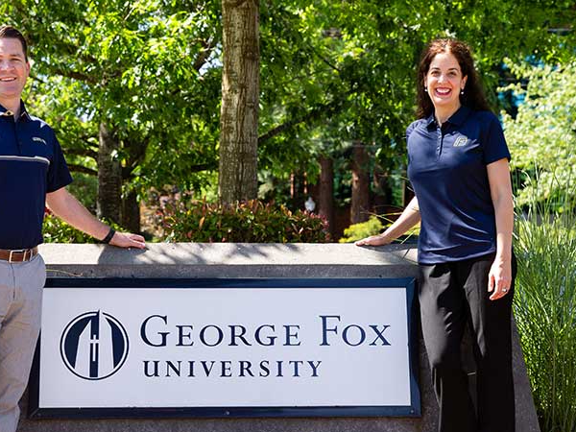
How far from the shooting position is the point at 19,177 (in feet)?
11.0

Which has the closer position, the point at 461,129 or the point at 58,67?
the point at 461,129

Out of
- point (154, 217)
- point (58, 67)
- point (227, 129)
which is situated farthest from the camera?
point (154, 217)

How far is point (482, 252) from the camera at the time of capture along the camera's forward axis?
3.64 meters

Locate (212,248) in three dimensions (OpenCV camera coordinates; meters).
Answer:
(-0.42, 0.18, 4.43)

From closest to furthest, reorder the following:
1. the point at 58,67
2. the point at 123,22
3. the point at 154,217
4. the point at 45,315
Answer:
the point at 45,315 → the point at 123,22 → the point at 58,67 → the point at 154,217

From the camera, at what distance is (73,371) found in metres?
4.04

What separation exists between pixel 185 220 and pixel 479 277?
2181mm

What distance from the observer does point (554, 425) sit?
14.2ft

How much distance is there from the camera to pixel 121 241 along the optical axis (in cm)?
425

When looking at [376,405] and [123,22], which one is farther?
[123,22]

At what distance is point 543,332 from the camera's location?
4.43 m

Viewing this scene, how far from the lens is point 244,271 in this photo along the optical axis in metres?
4.29

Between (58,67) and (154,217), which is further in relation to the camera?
(154,217)

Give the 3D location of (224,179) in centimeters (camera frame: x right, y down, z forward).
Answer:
(-58, -33, 712)

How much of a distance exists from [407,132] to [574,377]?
5.26 ft

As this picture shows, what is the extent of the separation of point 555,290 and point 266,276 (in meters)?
1.55

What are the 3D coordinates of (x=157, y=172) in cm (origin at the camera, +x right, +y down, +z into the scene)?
(-183, -62, 1107)

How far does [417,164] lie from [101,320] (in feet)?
5.92

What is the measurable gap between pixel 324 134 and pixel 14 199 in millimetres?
18663

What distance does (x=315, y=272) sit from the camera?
4.33m

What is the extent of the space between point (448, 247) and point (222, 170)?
147 inches

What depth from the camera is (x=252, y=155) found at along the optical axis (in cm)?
715
